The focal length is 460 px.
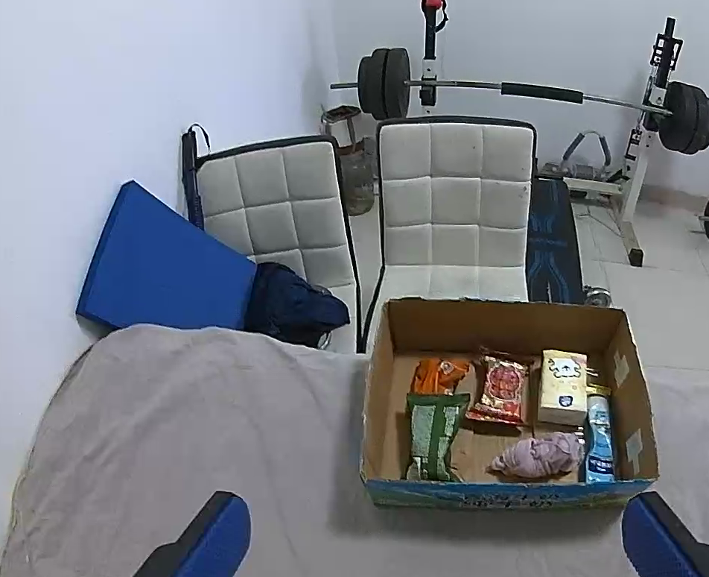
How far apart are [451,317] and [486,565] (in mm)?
321

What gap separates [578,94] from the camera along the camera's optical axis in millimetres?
1554

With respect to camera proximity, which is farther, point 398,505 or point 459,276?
point 459,276

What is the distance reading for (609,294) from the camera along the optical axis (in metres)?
1.636

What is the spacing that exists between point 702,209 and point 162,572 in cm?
277.9

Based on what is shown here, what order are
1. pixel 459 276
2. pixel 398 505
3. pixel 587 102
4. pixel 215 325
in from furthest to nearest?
1. pixel 587 102
2. pixel 459 276
3. pixel 215 325
4. pixel 398 505

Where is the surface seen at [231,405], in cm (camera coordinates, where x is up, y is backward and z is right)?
(-16.6, -64.5, -18.6)

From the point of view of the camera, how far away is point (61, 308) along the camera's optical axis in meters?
0.718

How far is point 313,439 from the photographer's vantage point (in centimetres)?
58.9

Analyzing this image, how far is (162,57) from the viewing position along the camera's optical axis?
90.7 centimetres

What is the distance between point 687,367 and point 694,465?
1.153 meters

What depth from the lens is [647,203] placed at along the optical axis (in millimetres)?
2085

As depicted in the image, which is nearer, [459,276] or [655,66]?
[459,276]

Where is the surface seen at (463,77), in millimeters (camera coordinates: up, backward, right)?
(997, -1939, 462)

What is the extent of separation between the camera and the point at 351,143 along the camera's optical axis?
2020 mm

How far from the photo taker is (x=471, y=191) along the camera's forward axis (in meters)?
1.112

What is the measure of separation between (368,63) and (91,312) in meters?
1.382
